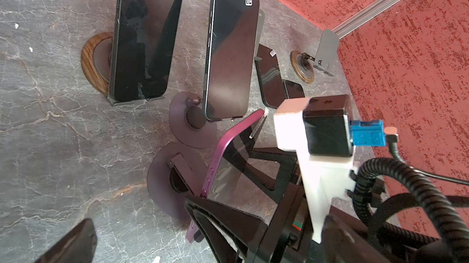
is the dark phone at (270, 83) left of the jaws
no
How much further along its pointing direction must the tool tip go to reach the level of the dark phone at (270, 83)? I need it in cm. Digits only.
39.1
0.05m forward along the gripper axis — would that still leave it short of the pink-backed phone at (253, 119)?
yes
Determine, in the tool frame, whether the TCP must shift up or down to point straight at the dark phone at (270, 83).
down
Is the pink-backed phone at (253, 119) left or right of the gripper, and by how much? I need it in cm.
right: 4.0
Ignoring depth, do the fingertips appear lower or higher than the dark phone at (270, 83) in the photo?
lower
